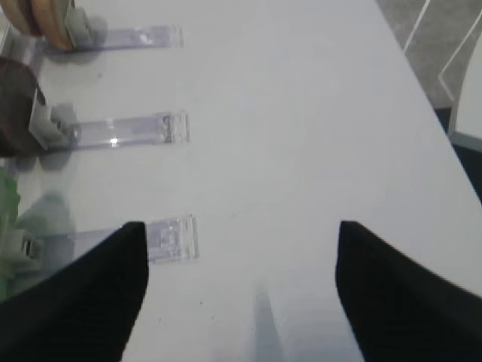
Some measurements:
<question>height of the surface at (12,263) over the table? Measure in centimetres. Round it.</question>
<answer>approx. 3 centimeters</answer>
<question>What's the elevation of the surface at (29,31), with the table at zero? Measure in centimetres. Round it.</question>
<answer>approx. 5 centimeters</answer>
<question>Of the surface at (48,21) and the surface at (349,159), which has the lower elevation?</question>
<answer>the surface at (349,159)</answer>
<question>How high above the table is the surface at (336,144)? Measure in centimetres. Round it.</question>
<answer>approx. 0 centimeters</answer>
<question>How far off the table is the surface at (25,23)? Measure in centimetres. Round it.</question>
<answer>approx. 6 centimeters</answer>
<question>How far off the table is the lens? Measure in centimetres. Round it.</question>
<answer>approx. 31 centimeters</answer>
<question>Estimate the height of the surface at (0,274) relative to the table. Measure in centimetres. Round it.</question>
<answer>approx. 3 centimeters</answer>
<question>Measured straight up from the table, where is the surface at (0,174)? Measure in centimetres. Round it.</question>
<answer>approx. 7 centimeters</answer>
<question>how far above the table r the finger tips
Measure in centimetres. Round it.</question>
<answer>approx. 19 centimeters</answer>
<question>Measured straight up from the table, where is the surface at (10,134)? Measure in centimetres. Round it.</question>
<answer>approx. 6 centimeters</answer>
